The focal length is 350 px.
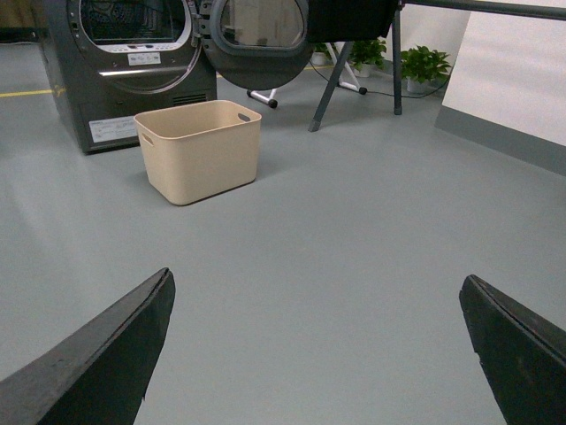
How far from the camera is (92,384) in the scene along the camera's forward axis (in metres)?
0.065

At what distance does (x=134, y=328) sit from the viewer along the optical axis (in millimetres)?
78

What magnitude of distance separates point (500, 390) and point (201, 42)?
62.07 inches

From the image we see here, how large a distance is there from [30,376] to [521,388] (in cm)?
9.9

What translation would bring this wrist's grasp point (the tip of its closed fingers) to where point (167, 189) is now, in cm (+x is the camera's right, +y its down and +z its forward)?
(-37.2, -10.8, 101.0)

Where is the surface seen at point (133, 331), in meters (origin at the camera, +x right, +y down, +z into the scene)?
(-0.033, 0.025, 0.077)

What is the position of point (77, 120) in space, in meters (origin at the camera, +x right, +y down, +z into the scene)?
(-0.759, -0.357, 1.295)

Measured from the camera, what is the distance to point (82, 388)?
62mm

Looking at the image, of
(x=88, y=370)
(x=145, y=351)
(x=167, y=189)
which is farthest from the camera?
(x=167, y=189)

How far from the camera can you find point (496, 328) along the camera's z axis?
0.085m

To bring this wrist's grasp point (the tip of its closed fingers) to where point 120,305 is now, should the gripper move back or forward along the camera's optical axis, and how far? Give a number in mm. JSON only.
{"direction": "back", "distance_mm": 21}

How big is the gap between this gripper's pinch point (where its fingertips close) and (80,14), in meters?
1.523

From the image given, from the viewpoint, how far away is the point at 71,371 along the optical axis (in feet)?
0.203

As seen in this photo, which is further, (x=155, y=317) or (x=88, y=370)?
(x=155, y=317)

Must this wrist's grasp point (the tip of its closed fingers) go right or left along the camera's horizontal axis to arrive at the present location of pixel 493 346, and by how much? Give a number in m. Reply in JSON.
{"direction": "right", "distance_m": 0.041}

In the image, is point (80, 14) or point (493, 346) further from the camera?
point (80, 14)

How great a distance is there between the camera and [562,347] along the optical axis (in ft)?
0.231

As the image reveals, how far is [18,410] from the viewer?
0.055 meters

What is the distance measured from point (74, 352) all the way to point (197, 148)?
106.1 centimetres

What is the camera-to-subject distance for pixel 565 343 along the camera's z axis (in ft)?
0.236

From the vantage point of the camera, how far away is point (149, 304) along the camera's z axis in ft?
0.274

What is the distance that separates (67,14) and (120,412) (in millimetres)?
1450

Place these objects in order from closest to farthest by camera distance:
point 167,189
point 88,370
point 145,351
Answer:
1. point 88,370
2. point 145,351
3. point 167,189

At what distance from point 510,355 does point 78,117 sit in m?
1.511

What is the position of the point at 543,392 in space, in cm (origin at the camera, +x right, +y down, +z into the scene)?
(5.4, 3.6, 7.2)

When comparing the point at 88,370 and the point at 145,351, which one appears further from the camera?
the point at 145,351

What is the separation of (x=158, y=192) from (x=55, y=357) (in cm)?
122.4
